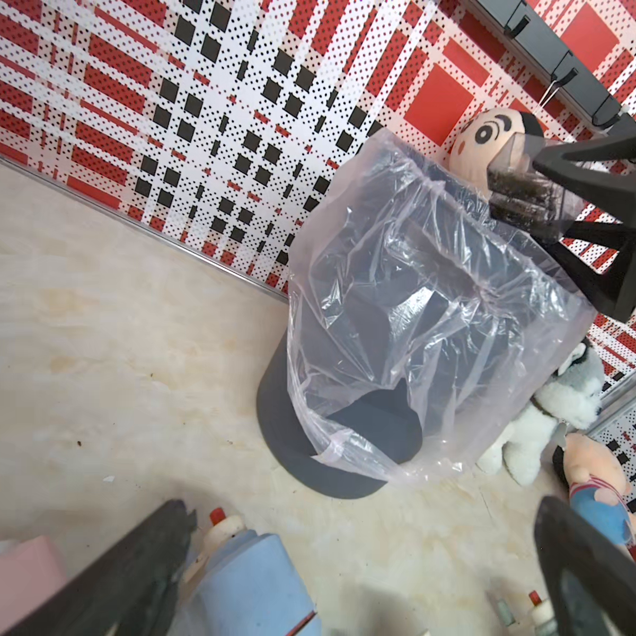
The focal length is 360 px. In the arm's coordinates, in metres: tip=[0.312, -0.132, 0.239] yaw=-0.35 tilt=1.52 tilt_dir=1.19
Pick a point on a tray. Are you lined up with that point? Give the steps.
Tray: at (520, 182)
Where the gripper would land if it went straight down: below the image
Gap right in the image ≈ 0.072 m
Gap up in the image ≈ 0.202 m
Image right, in the arm's axes = (cos(yaw), sin(yaw)) = (cos(-0.35), sin(-0.35)) = (0.939, -0.343)
Image up, in the arm's axes = (-sin(yaw), cos(yaw)) = (0.343, 0.939)
Move = gap right · image right + gap up · image up = 0.072 · (0.939, -0.343) + 0.202 · (0.343, 0.939) = (0.137, 0.165) m
New position = tip + move = (0.312, -0.132) + (0.137, 0.165) = (0.449, 0.033) m
Distance to move = √(0.137² + 0.165²) = 0.214 m
Lined up (within 0.02 m)? 0.214 ≥ 0.02, so no
